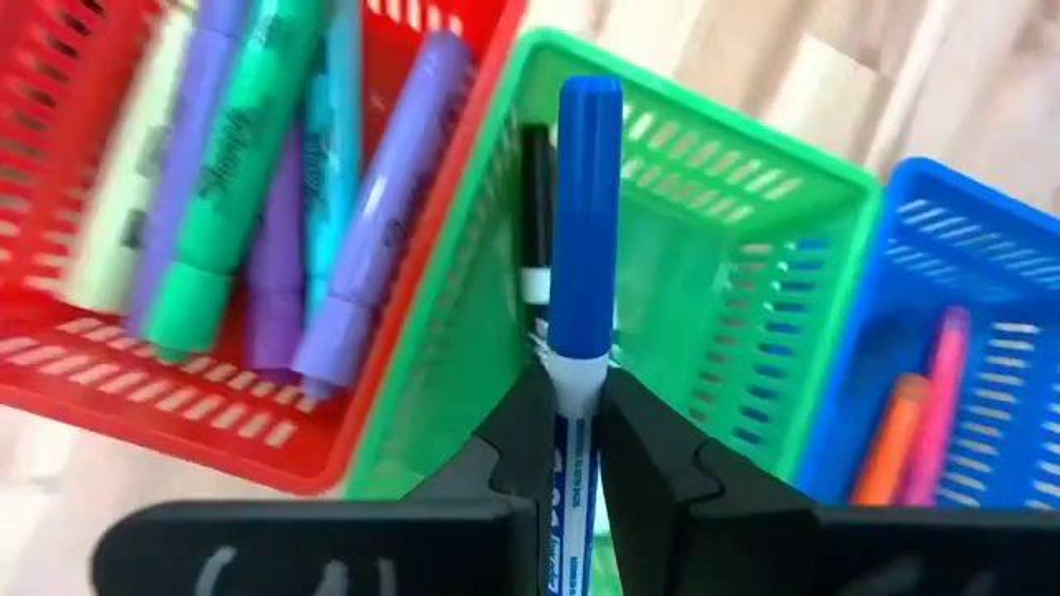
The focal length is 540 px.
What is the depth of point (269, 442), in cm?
13.6
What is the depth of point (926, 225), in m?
0.18
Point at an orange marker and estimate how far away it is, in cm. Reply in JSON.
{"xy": [885, 462], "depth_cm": 20.2}
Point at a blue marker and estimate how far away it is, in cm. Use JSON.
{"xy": [590, 96], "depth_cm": 8.1}
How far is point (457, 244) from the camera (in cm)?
13.8
